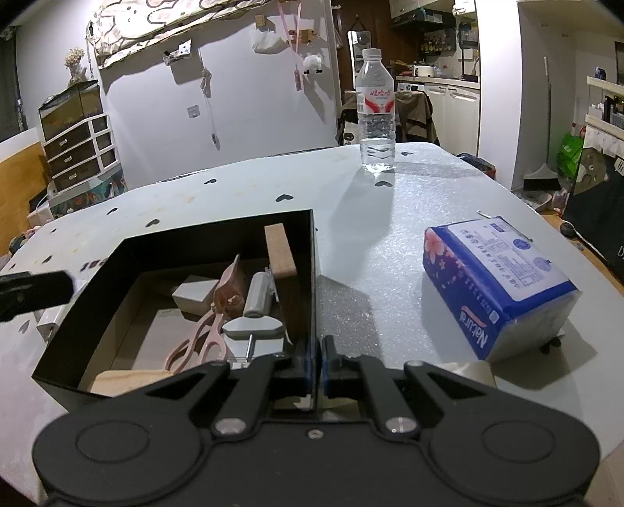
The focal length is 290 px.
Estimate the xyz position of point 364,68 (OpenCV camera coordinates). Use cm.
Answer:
(7.8, -33.9, 39.8)

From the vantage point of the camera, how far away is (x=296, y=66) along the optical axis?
1.045 m

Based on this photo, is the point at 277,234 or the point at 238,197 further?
the point at 238,197

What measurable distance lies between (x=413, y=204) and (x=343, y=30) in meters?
3.291

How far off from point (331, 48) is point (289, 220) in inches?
47.92

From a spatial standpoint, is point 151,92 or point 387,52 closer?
point 151,92

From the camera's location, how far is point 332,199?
0.408 metres

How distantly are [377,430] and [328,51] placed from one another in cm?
138.8

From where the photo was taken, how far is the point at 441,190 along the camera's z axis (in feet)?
1.321

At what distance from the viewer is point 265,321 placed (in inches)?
7.97

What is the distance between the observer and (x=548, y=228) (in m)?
0.298

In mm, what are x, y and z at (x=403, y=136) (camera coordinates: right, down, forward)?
(389, -613, 1186)

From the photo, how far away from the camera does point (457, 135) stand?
188.8 centimetres

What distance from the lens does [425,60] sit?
258.2 centimetres

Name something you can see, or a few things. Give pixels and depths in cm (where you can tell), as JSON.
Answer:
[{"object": "clear water bottle", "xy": [376, 109]}, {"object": "wooden block", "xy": [279, 250], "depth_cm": 19.6}, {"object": "pale table", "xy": [390, 218], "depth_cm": 34.9}, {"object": "blue tissue pack", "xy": [499, 281], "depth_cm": 16.5}, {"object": "open black box", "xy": [195, 246], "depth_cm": 25.2}]

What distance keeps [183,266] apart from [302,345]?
5.91 inches

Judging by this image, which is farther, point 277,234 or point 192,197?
point 192,197

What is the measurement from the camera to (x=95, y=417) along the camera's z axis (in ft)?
0.152
